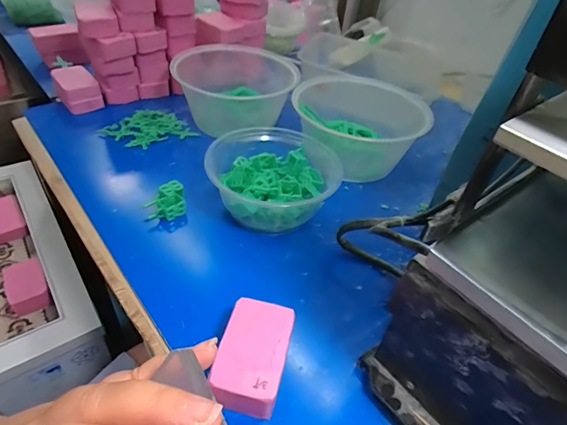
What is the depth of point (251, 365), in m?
0.26
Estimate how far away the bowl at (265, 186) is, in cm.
41.7
